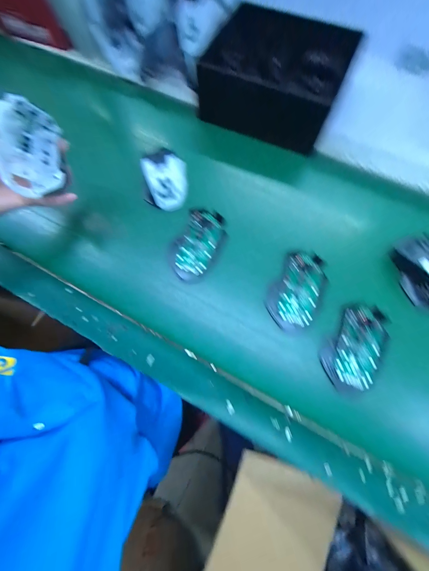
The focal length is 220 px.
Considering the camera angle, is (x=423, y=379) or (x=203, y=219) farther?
(x=423, y=379)

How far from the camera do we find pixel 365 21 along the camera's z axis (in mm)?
858

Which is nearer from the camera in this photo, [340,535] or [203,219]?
[203,219]

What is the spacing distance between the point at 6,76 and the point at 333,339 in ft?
3.148

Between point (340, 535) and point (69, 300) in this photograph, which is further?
point (340, 535)

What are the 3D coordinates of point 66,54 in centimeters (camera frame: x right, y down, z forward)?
(-36.0, -56.4, 54.0)

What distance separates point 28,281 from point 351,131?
604mm

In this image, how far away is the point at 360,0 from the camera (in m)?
0.803

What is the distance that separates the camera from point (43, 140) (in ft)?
0.995

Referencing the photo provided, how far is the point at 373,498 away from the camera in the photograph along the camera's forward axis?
10.11 inches

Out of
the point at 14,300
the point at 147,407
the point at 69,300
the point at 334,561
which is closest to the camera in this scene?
the point at 69,300

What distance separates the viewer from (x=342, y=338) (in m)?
0.293

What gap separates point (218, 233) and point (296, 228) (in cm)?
16.8

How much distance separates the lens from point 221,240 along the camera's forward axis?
1.119 ft

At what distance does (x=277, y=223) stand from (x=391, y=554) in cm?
71.8

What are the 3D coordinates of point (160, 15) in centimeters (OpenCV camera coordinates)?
(-9.0, -45.2, 36.9)

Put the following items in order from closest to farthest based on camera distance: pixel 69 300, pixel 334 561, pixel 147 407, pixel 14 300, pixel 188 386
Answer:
pixel 188 386, pixel 69 300, pixel 147 407, pixel 334 561, pixel 14 300

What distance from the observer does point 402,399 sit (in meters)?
0.502

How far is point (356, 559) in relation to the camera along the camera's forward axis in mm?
452

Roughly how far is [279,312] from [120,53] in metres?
0.668

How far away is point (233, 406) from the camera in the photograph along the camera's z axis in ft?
0.933

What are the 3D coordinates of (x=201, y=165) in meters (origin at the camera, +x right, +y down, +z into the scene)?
(-0.022, -0.205, 0.377)

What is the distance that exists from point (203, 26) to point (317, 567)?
92.7 centimetres
